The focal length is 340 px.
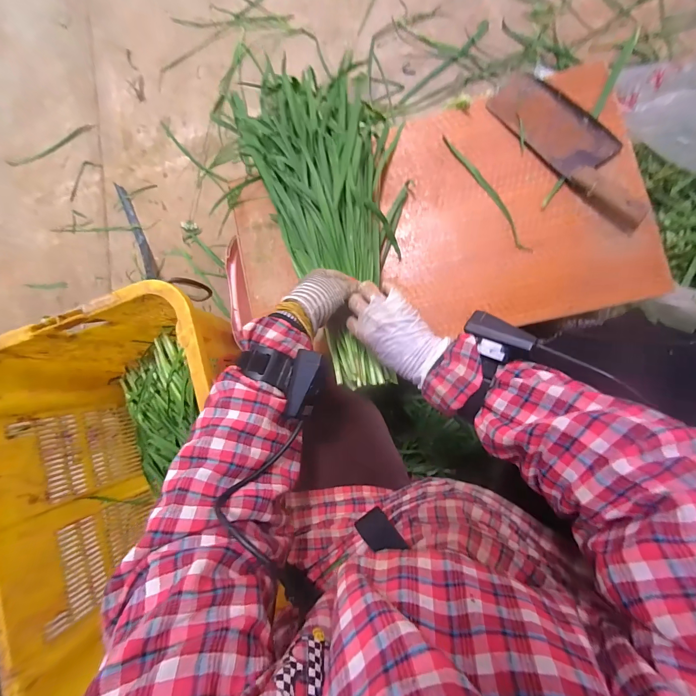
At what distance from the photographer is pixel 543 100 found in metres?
0.51

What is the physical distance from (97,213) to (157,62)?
472mm

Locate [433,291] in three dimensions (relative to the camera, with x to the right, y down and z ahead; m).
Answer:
(0.133, -0.088, 0.527)

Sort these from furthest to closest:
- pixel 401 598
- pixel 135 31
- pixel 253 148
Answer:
pixel 135 31 > pixel 253 148 > pixel 401 598

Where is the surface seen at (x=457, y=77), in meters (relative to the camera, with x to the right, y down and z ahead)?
(0.271, -0.672, 0.845)

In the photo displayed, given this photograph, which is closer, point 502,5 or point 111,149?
point 502,5

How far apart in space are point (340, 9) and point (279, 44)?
0.18 meters

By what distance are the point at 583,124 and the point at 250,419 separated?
608mm

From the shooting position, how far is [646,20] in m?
0.78

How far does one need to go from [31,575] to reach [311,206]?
2.745ft

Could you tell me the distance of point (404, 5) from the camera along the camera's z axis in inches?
34.28

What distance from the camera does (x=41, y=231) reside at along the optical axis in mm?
1014

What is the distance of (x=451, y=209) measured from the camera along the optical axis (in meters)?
0.53

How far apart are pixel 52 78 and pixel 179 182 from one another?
59.0 cm

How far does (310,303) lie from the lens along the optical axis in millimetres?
382

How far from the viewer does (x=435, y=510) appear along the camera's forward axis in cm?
37.5

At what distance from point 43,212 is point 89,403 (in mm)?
656

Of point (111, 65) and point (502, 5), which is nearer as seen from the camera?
point (502, 5)

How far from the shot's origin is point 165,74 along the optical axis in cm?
98.2

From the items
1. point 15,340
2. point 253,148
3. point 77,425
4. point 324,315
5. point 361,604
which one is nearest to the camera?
point 361,604

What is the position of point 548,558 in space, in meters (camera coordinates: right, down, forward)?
(0.206, 0.215, 0.348)

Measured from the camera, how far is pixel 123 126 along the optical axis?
1011mm

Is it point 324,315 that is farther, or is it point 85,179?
point 85,179
